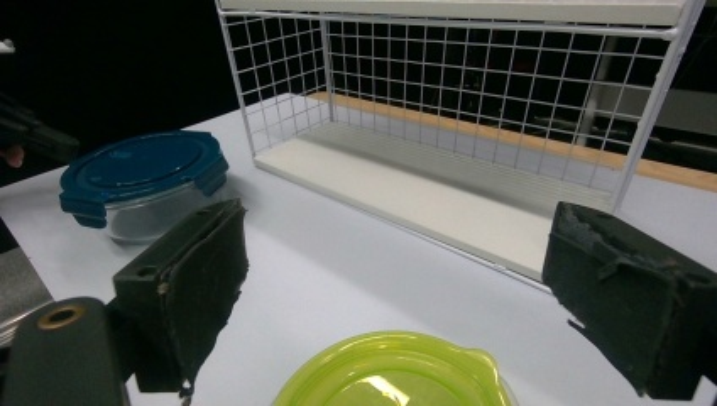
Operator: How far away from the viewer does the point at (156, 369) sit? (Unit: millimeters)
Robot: That's 67 mm.
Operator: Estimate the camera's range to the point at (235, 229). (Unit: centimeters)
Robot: About 8.9 cm.
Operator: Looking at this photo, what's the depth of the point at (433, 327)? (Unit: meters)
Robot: The camera is 0.265 m from the point at (433, 327).
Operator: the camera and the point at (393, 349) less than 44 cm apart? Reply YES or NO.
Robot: YES
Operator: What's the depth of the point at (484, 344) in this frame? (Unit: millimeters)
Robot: Depth: 252 mm.
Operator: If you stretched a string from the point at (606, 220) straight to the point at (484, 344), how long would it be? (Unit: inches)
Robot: Looks like 7.9 in.
